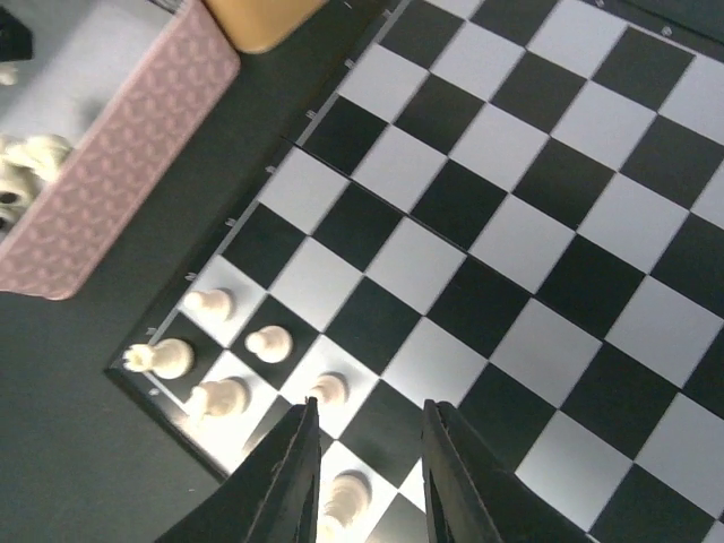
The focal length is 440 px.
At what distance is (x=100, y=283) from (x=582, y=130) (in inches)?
9.71

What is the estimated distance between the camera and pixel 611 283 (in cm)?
17.6

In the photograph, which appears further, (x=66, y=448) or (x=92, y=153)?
(x=66, y=448)

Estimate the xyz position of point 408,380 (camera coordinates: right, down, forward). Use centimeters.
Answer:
(2.1, 4.4, 18.2)

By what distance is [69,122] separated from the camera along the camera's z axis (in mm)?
254

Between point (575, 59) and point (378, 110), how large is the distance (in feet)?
0.30

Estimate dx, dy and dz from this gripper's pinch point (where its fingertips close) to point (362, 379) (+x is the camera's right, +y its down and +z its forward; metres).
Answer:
(-0.001, 0.011, 0.090)

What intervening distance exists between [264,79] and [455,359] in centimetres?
17.6

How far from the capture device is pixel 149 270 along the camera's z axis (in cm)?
22.9

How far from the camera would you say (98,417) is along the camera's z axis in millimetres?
219

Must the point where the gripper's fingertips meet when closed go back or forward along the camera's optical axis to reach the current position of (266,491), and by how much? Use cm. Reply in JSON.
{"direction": "back", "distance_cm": 3.7}

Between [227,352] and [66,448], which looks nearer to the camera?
[227,352]

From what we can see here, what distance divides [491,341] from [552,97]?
11.1 centimetres

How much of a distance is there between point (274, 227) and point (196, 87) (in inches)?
3.50

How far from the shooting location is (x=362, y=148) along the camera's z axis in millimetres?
206

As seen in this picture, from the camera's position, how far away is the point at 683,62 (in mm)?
188

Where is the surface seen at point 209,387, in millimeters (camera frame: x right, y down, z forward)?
(-57, 44, 169)

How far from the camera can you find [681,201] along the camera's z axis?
0.18 meters

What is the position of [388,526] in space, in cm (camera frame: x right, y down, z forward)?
(1.2, 10.0, 17.3)

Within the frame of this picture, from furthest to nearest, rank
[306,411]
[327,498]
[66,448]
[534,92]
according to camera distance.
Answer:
[66,448] → [534,92] → [327,498] → [306,411]

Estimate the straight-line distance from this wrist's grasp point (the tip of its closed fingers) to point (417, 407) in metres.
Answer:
0.09

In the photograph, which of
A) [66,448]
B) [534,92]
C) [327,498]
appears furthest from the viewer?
[66,448]

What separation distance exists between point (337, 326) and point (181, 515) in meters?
0.12

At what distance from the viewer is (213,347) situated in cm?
20.0

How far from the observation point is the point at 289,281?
199mm

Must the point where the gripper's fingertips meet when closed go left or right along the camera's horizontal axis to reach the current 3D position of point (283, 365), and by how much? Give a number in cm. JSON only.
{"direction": "left", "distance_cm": 3.5}

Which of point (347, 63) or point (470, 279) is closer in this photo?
point (470, 279)
